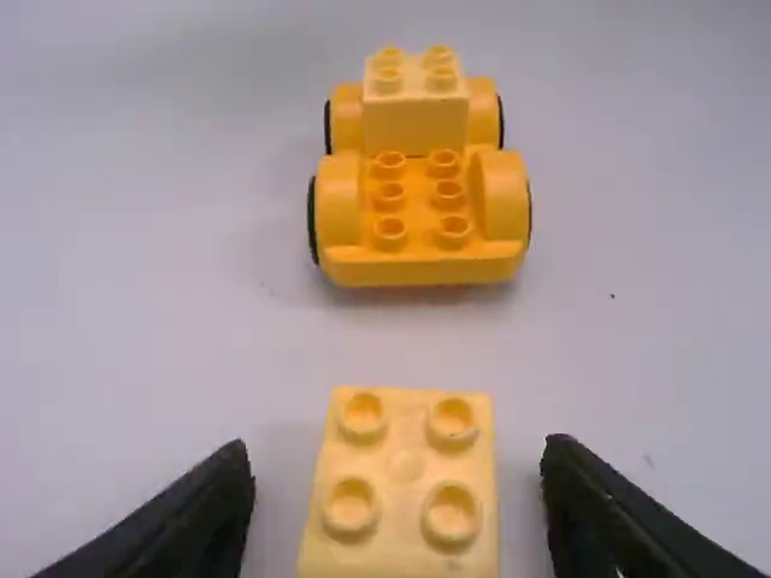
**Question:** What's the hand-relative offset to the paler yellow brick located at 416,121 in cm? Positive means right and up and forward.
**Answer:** (+0.5, +5.7, +7.7)

